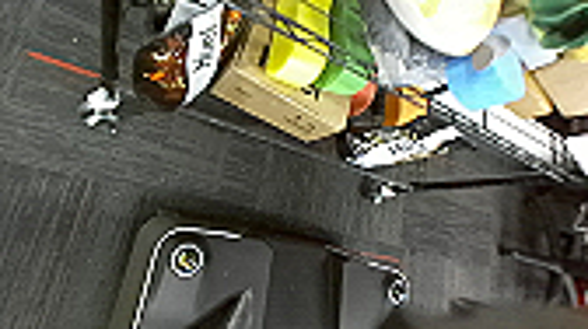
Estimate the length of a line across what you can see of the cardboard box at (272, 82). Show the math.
True size ≈ 25.2 cm
Opposite edges: (233, 56), (341, 128)
Apparent size = √((341 - 233)² + (128 - 56)²) = 130 px
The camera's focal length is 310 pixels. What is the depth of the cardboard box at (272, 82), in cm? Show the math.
Distance = focal length × true size / apparent size = 310 × 25.2 / 130 = 60.1 cm
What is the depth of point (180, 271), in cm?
52.3
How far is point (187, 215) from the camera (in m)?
0.797
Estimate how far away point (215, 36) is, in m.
0.501
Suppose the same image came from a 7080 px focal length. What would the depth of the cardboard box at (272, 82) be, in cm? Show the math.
Distance = focal length × true size / apparent size = 7080 × 25.2 / 130 = 1372.4 cm
